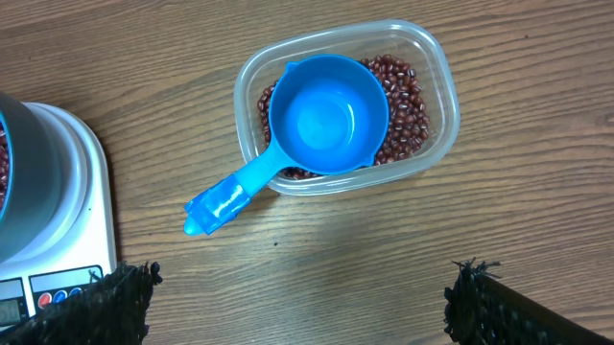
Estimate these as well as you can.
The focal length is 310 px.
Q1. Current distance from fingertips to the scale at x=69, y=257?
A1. 282 millimetres

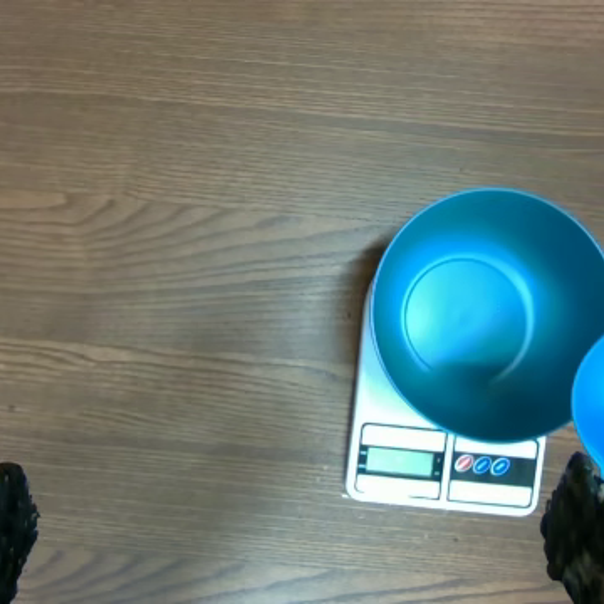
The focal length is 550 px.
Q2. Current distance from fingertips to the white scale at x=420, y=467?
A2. 356 millimetres

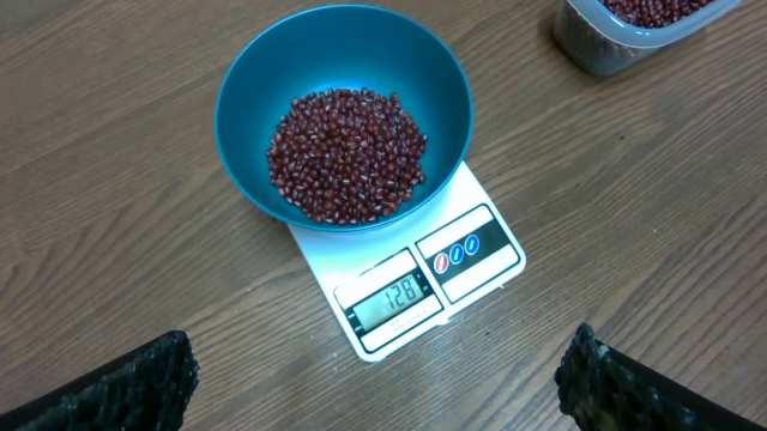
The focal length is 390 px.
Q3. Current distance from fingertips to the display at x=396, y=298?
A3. 205 millimetres

